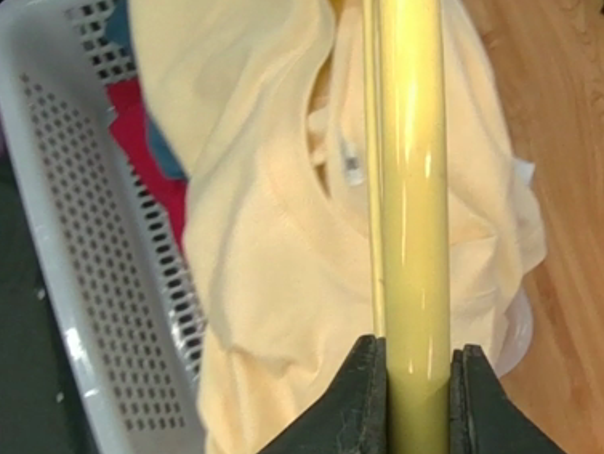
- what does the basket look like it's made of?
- plastic, with lots of small holes
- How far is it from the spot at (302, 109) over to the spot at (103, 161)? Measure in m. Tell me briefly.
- Best guess: 0.227 m.
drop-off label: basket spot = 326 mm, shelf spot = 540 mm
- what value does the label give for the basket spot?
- the label gives 326 mm for the basket spot.
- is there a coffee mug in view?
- no, there isn't one
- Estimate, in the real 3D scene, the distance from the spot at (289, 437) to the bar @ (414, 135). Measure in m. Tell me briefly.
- That's roughly 0.050 m.
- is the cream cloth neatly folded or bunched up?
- it's loosely bunched up and draped over the edge of the basket.
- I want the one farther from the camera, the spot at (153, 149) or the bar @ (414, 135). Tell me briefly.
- It would be the spot at (153, 149).
